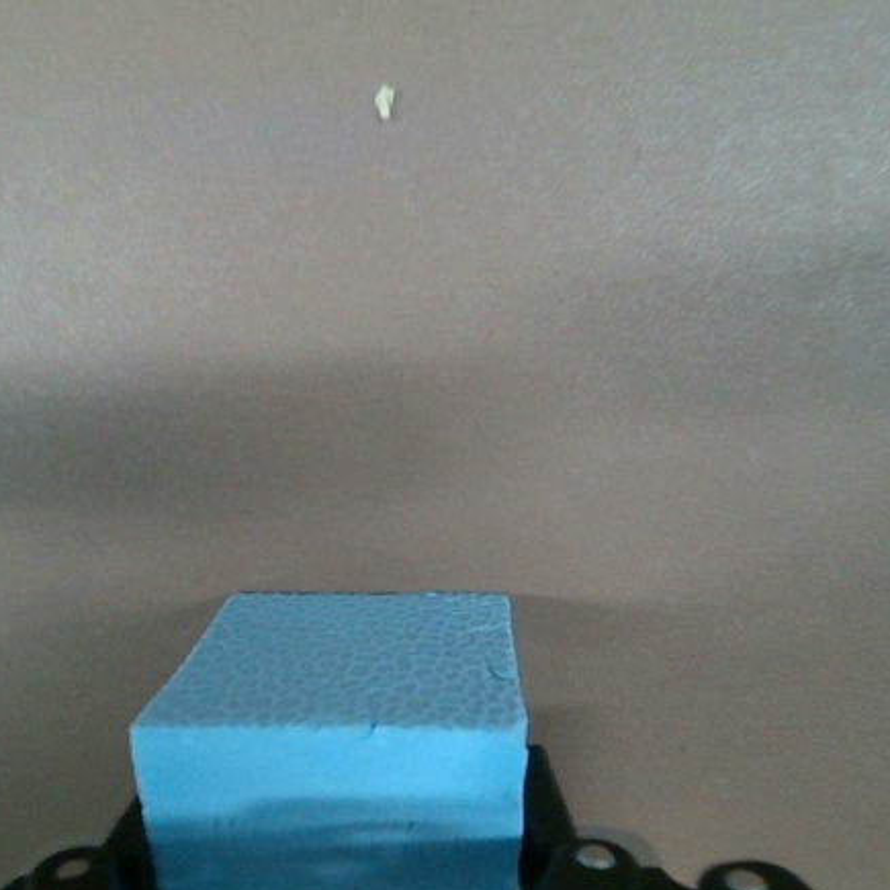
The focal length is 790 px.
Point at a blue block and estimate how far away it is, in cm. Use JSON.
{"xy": [328, 755], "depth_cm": 11.8}
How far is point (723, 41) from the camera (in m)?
0.140
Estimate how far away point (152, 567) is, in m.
0.169
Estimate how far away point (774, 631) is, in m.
0.164
